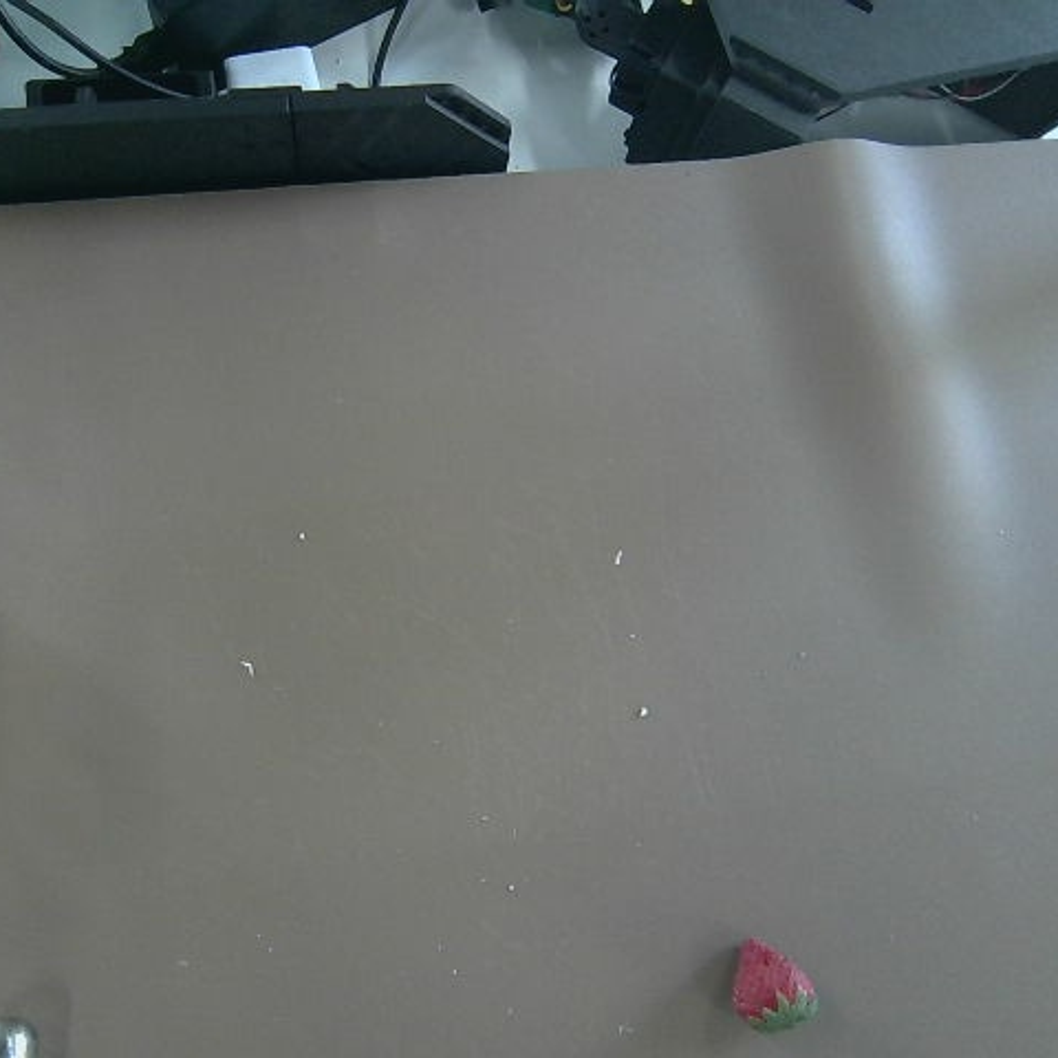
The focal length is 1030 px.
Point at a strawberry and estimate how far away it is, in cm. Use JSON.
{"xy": [772, 992], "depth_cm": 41.7}
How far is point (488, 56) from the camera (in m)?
0.65
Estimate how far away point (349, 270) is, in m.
0.50
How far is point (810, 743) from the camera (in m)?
0.47
